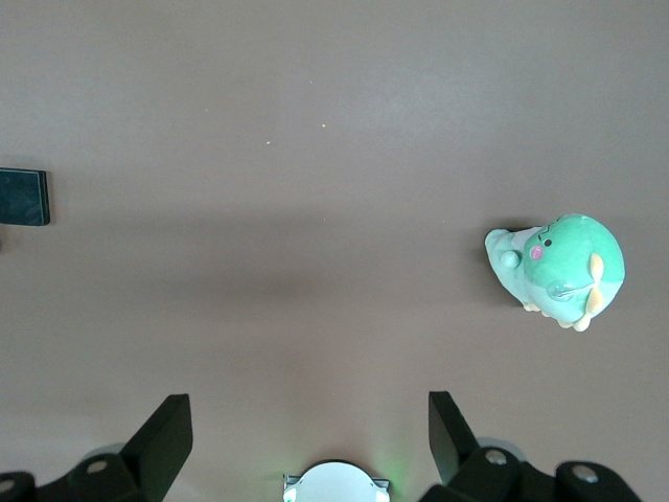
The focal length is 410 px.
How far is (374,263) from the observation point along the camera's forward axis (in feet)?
2.029

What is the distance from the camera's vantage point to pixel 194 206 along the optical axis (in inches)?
23.89

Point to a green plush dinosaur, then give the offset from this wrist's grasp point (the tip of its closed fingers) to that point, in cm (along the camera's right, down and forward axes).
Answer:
(559, 272), offset (25.5, -3.8, 27.6)

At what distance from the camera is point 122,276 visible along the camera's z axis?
25.11 inches

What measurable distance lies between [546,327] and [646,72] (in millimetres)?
383

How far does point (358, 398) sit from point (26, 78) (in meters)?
0.693

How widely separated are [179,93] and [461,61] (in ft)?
1.294

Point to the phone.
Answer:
(23,198)

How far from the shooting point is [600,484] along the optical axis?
9.1 centimetres

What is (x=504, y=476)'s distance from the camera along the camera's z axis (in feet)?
0.316

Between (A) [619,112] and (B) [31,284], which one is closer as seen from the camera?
(A) [619,112]

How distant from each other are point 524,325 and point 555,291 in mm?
209

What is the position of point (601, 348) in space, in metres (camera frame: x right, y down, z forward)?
(0.423, 0.153, 0.640)

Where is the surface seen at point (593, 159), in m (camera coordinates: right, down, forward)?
(0.365, -0.133, 0.570)

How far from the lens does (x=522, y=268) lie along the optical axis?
0.506 m

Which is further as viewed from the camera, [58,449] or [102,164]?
[58,449]

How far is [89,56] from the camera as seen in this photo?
0.561 meters

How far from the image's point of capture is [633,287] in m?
0.613
